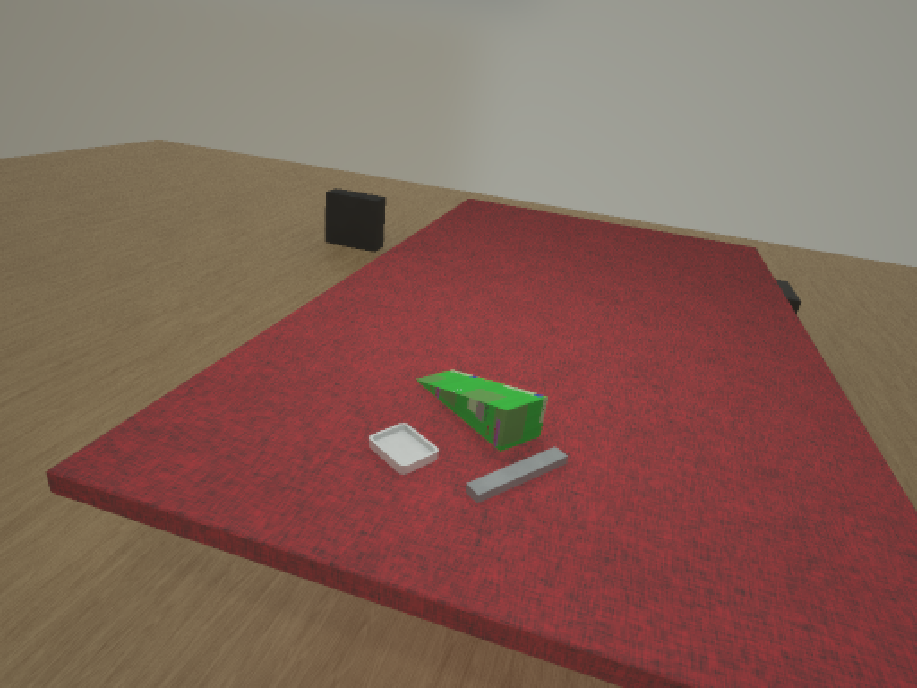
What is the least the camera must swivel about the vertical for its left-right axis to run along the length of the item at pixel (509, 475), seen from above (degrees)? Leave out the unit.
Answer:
37
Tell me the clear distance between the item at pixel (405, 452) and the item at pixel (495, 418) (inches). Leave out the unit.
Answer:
3
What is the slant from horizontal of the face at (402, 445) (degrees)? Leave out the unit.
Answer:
0
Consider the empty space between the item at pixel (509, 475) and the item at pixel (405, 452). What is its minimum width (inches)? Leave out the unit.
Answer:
2
